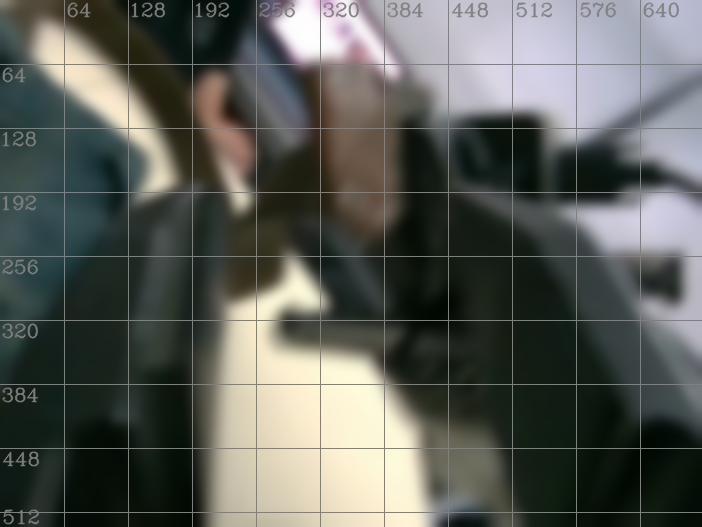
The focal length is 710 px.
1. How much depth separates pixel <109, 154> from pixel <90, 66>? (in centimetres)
9.3 centimetres.
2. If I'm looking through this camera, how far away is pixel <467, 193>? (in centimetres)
9.4 centimetres.
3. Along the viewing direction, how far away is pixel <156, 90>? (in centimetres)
49.3 centimetres.
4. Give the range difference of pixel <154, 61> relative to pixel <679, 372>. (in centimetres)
42.1 centimetres.
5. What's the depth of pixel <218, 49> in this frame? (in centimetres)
96.7 centimetres.
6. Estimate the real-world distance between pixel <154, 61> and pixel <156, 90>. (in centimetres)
2.1 centimetres.
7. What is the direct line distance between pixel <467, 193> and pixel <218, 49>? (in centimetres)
94.4 centimetres.
